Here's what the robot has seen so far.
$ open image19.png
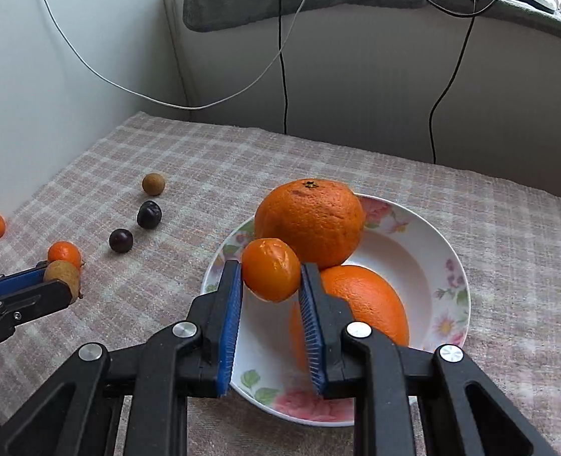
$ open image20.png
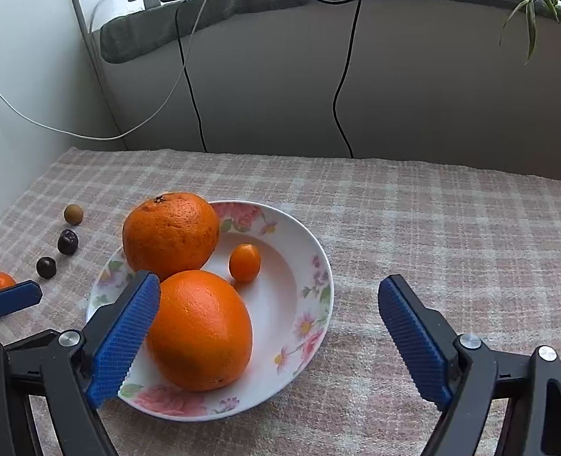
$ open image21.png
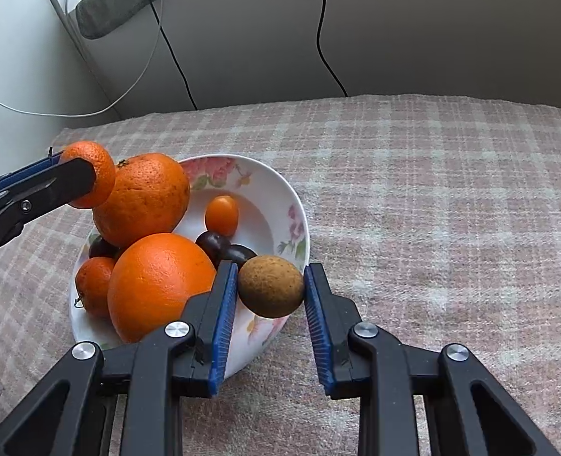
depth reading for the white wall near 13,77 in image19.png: 0.262 m
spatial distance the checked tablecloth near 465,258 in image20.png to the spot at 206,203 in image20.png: 0.208 m
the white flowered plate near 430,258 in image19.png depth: 0.207 m
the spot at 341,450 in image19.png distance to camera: 0.145 m
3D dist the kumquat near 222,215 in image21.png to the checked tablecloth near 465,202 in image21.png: 0.169 m
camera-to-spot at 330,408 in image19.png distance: 0.144 m
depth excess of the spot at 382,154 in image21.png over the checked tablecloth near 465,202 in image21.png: 0.044 m
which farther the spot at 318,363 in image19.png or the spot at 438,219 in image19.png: The spot at 438,219 in image19.png
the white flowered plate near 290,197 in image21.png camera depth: 0.188 m
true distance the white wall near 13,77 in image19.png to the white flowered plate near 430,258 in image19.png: 0.521 m
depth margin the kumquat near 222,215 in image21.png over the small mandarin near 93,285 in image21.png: 0.042 m
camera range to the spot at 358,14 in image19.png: 0.334 m
